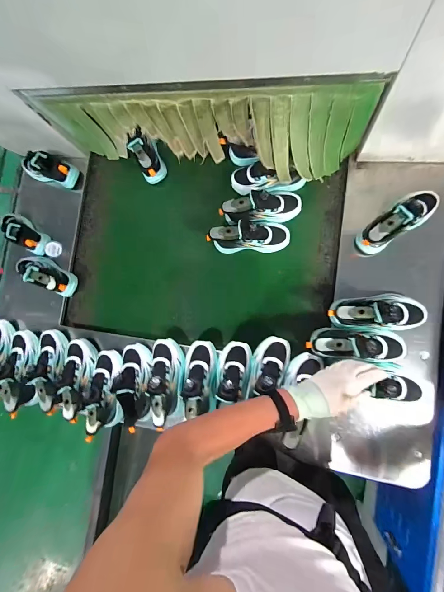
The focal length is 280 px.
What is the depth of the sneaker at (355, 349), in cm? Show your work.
Opposite edges: (305, 343), (406, 353)
Physical size across the line of sight ≈ 22.7 cm
Apparent size = √((406 - 305)² + (353 - 343)²) = 101 px
Depth = focal length · physical size / apparent size = 280 · 22.7 / 101 = 62.9 cm
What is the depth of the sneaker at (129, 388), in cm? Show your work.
Opposite edges: (134, 343), (131, 433)
Physical size across the line of sight ≈ 22.3 cm
Apparent size = √((134 - 131)² + (433 - 343)²) = 90 px
Depth = focal length · physical size / apparent size = 280 · 22.3 / 90 = 69.4 cm
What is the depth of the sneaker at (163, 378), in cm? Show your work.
Opposite edges: (170, 338), (159, 430)
Physical size across the line of sight ≈ 23.1 cm
Apparent size = √((170 - 159)² + (430 - 338)²) = 93 px
Depth = focal length · physical size / apparent size = 280 · 23.1 / 93 = 69.5 cm
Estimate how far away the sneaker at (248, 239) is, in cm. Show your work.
Opposite edges: (205, 237), (290, 236)
Physical size across the line of sight ≈ 22.2 cm
Apparent size = √((290 - 205)² + (237 - 236)²) = 85 px
Depth = focal length · physical size / apparent size = 280 · 22.2 / 85 = 73.1 cm
